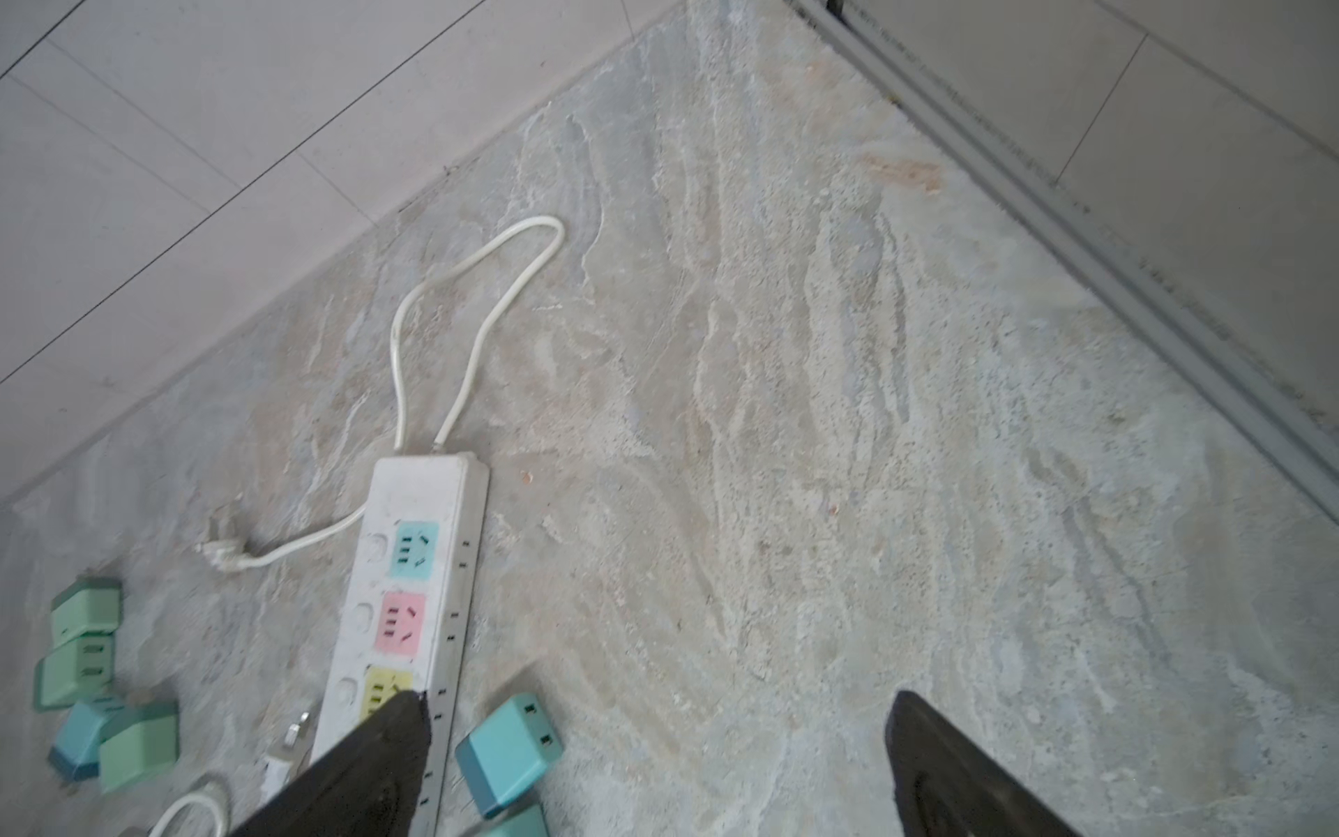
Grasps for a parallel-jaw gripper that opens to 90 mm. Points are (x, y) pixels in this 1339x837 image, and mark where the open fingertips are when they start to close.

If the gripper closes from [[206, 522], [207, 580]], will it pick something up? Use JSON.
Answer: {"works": false, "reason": "slips"}

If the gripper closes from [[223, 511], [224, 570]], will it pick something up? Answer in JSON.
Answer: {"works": true}

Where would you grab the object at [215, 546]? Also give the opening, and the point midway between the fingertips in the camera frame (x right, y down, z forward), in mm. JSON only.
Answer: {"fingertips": [[232, 589], [258, 531]], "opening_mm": 46, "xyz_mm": [-341, 91, 396]}

